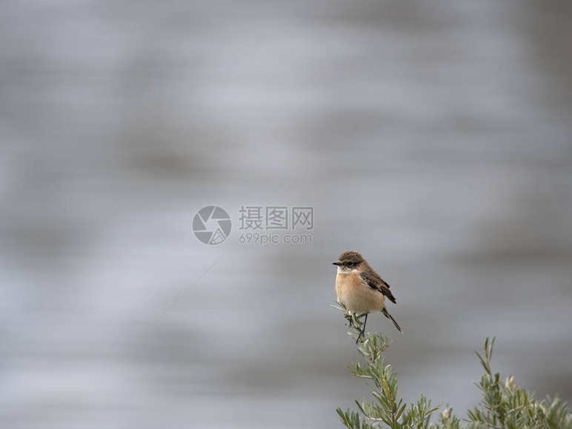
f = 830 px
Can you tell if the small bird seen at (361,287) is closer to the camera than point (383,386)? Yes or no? no
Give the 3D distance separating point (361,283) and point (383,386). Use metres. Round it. 0.31
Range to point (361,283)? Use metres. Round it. 0.93
